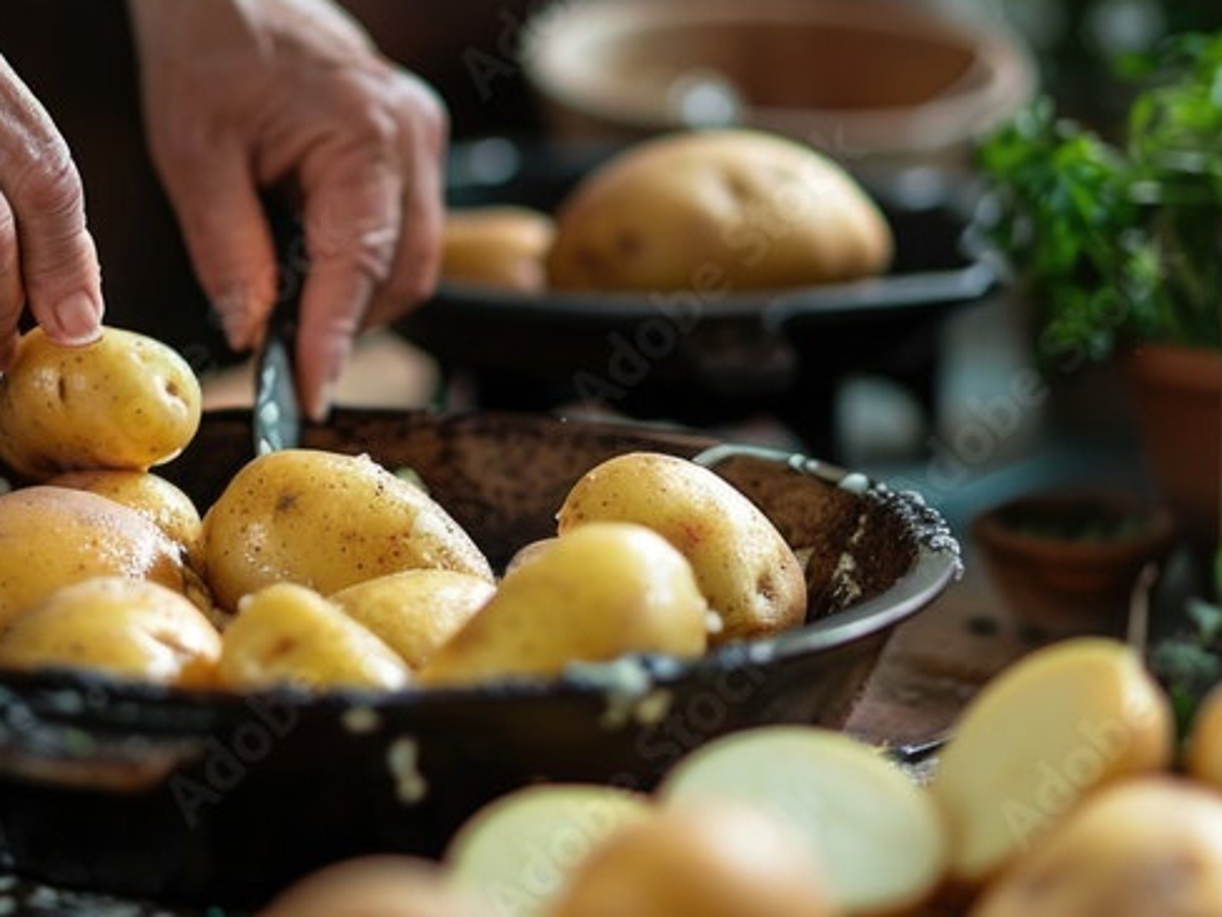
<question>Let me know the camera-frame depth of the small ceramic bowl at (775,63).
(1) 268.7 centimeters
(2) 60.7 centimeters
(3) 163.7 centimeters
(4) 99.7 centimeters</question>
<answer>3</answer>
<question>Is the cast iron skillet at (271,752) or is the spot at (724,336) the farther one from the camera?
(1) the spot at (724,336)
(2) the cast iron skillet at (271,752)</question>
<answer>1</answer>
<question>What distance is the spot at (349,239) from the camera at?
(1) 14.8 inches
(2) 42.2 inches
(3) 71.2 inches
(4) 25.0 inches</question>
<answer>2</answer>
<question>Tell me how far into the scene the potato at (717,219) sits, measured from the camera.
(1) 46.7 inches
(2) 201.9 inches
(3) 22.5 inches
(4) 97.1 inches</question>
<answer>1</answer>
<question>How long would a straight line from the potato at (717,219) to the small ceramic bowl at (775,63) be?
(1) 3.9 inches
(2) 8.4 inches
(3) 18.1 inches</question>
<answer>3</answer>
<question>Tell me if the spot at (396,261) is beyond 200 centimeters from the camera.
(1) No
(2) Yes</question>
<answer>1</answer>
